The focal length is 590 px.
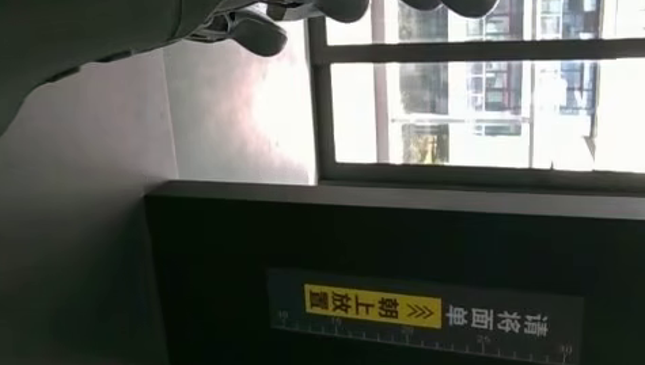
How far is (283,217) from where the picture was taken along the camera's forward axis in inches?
15.18

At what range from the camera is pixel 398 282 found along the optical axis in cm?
36.9

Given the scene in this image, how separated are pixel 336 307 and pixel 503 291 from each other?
109 millimetres

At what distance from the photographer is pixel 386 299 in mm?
375

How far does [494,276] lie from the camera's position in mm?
347

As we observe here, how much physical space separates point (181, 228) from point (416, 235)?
0.168 m

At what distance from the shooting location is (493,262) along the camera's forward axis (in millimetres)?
346

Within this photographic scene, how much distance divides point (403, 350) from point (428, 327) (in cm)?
2.4

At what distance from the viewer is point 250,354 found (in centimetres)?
42.3

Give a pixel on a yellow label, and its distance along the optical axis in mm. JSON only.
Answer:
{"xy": [422, 314], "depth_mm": 370}

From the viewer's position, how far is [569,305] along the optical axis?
0.338 m

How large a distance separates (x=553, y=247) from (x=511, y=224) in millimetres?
27

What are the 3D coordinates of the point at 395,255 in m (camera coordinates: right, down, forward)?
(0.046, 0.045, 0.365)

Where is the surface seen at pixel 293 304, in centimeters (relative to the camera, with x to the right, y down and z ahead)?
(-1.9, 8.2, 39.9)

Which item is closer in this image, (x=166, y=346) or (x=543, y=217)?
(x=543, y=217)

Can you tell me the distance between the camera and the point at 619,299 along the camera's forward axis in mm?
327
